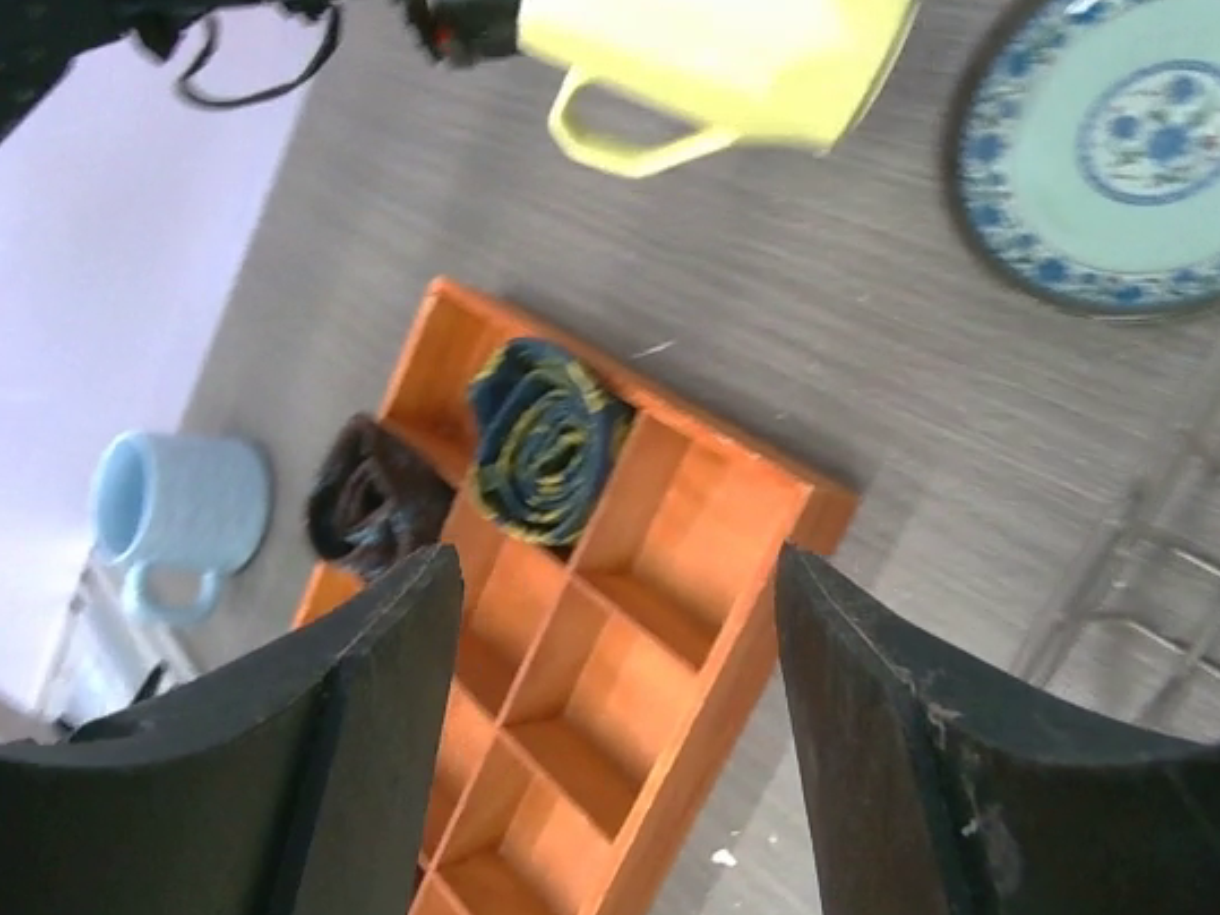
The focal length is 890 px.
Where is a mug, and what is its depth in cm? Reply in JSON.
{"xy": [754, 21], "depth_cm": 25.9}
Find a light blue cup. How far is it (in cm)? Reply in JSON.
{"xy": [179, 501], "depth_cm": 59.4}
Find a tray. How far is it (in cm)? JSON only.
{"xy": [612, 666], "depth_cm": 43.2}
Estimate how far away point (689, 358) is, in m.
0.44
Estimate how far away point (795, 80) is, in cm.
26.8
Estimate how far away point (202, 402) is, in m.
0.73
